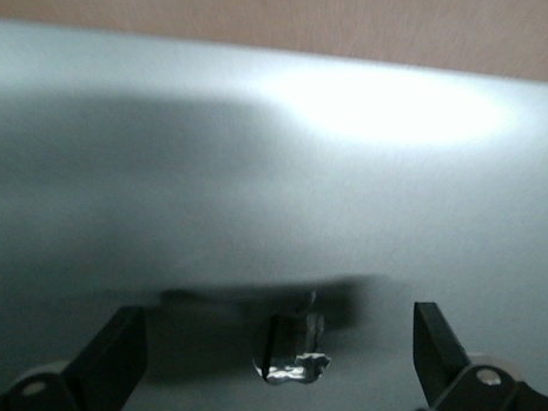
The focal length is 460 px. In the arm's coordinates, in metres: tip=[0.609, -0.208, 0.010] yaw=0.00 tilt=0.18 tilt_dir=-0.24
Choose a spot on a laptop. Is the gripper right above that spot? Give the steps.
Laptop: at (220, 189)
Spot straight below the gripper: (278, 301)
Gap right in the picture: about -0.020 m
Gap up in the picture: about 0.045 m
Picture right, in the arm's axes = (cos(yaw), sin(yaw)) = (cos(0.00), sin(0.00)) = (1.000, 0.000)
Picture up, in the arm's axes = (-sin(yaw), cos(yaw)) = (0.000, 1.000)
Move = gap right * picture right + gap up * picture up = -0.020 * (1.000, 0.000) + 0.045 * (0.000, 1.000) = (-0.020, 0.045) m
Goal = tip + move = (0.609, -0.208) + (-0.020, 0.045) = (0.589, -0.163) m
Length of the move = sqrt((-0.020)^2 + 0.045^2) = 0.049 m
Lined up (within 0.02 m)? 0.049 >= 0.02, so no
